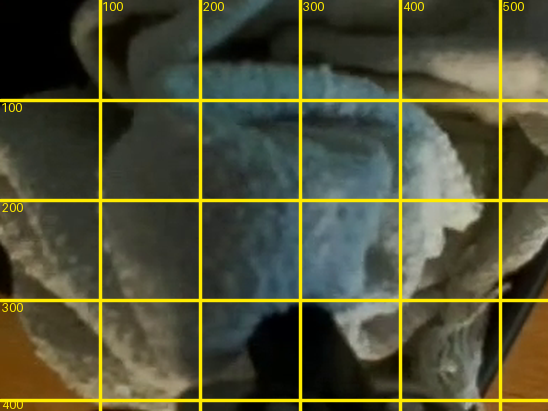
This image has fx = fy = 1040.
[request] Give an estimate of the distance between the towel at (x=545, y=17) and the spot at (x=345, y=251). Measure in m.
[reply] 0.055
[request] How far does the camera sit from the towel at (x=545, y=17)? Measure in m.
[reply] 0.182
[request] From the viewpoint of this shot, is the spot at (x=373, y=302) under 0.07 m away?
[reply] No
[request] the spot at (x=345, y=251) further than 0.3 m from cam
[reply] No
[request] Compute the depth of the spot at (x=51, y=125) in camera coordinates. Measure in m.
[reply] 0.179
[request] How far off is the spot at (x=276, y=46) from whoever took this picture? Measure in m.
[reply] 0.187
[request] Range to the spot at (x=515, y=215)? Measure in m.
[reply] 0.193
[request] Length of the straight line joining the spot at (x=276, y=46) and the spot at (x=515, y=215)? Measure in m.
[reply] 0.051
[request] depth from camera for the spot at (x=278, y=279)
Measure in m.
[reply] 0.154
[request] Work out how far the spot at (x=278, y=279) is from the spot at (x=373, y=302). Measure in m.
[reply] 0.022
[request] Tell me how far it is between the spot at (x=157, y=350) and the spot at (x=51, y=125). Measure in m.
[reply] 0.046
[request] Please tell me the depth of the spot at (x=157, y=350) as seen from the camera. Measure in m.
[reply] 0.161
